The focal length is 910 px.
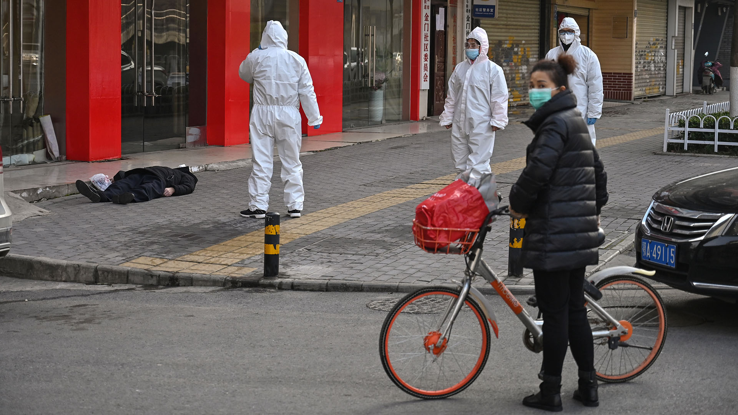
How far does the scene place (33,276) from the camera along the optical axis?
7.76 m

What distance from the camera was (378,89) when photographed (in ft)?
66.2

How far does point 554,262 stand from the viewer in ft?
14.0

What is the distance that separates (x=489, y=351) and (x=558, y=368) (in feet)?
1.23

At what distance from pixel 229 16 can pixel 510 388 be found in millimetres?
11553

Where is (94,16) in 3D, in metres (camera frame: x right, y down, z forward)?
(-3.85, -2.68, 12.74)

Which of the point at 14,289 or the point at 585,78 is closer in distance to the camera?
the point at 14,289

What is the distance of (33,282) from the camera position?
7.63 metres

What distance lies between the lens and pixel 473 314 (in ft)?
15.1

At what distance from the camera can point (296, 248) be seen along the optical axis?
8312mm

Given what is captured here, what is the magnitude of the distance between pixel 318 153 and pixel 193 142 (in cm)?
216

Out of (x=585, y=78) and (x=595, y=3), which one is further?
(x=595, y=3)

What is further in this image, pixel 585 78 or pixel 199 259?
pixel 585 78

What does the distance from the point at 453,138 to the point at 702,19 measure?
101 feet

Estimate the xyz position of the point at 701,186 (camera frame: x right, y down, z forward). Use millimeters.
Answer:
(2318, -149, 6336)

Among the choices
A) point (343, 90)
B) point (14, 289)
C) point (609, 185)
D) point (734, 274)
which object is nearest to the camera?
point (734, 274)

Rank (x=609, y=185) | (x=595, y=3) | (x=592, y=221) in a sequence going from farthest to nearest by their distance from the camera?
(x=595, y=3)
(x=609, y=185)
(x=592, y=221)

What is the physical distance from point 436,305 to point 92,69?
9519 mm

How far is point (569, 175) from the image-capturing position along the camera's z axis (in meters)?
4.29

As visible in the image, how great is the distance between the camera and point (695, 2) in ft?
117

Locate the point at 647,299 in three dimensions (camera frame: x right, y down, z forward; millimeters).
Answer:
(1504, 498, 4902)

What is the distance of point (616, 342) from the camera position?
15.9 ft

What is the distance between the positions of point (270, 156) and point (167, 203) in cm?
167
